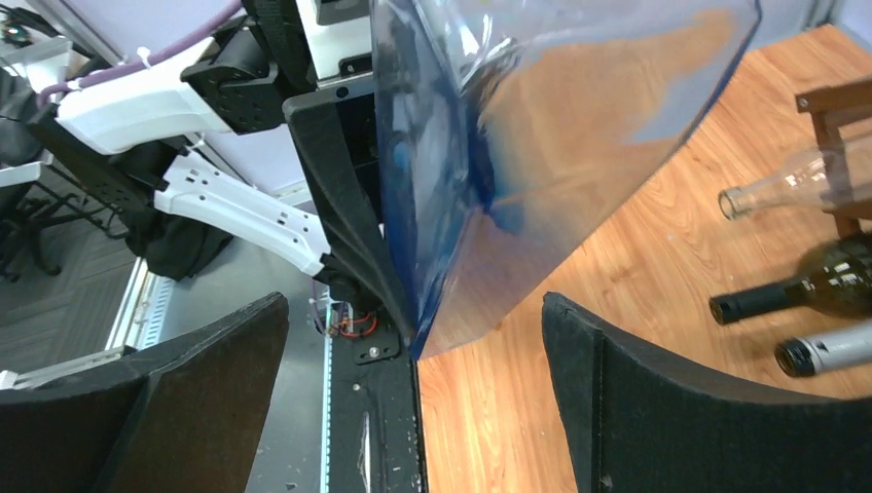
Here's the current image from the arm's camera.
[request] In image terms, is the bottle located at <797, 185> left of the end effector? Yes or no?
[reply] No.
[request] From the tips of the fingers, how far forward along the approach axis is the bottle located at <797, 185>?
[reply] Estimated 8.3 in.
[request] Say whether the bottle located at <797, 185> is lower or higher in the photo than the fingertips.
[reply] The bottle located at <797, 185> is higher in the photo.
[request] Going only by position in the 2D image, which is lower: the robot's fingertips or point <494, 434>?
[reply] Point <494, 434> is lower in the 2D image.
